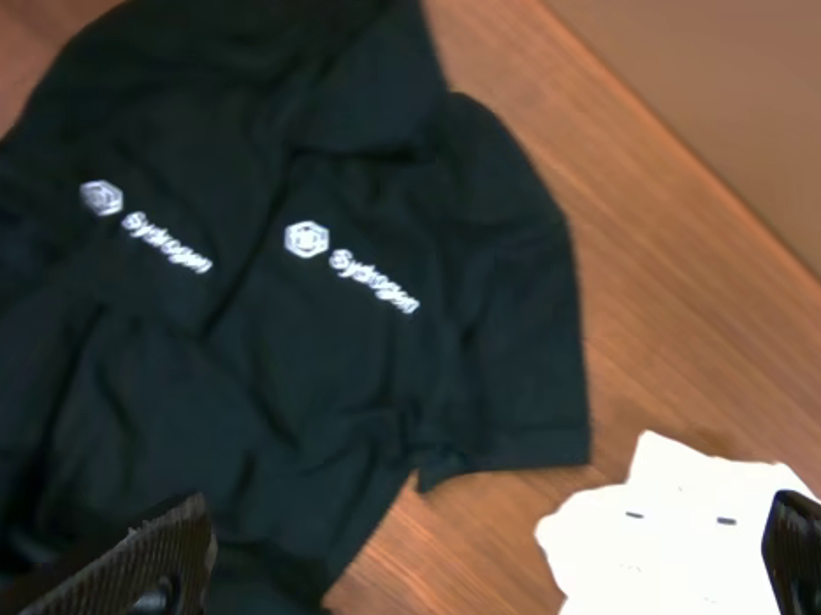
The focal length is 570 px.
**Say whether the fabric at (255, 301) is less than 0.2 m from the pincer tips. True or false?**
False.

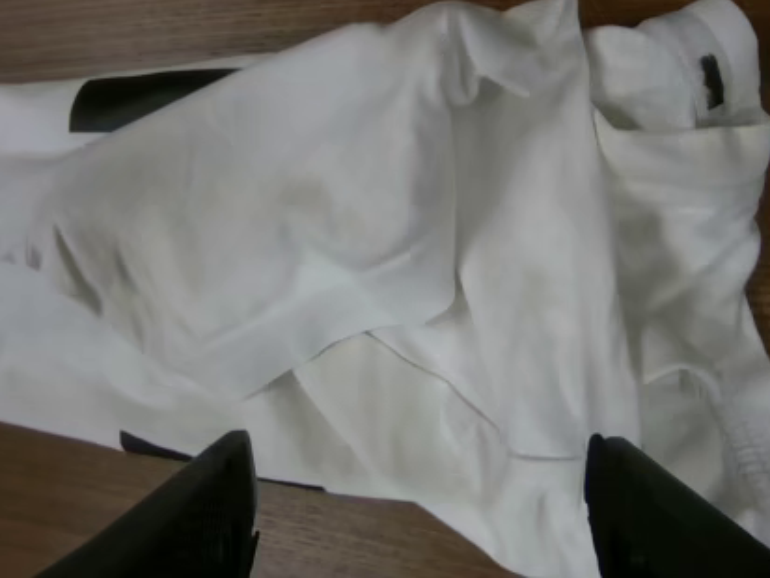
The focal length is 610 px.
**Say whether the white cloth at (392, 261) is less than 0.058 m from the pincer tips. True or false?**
False.

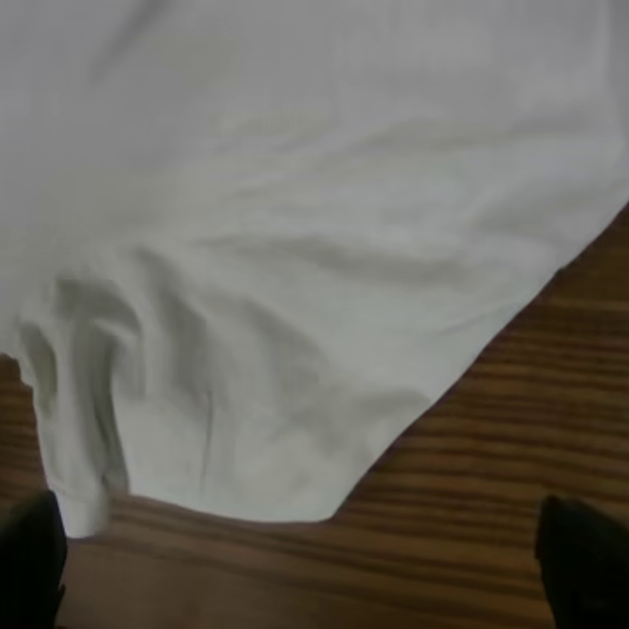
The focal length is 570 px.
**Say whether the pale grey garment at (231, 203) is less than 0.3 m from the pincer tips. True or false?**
True.

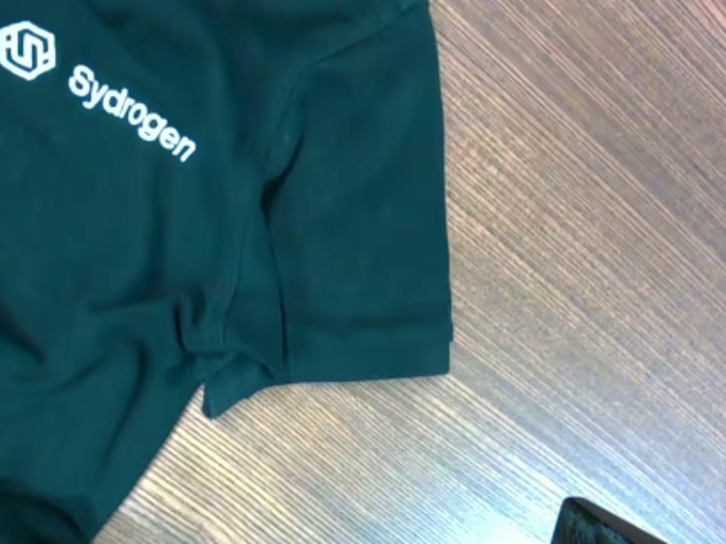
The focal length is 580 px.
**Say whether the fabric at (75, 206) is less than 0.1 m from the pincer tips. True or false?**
False.

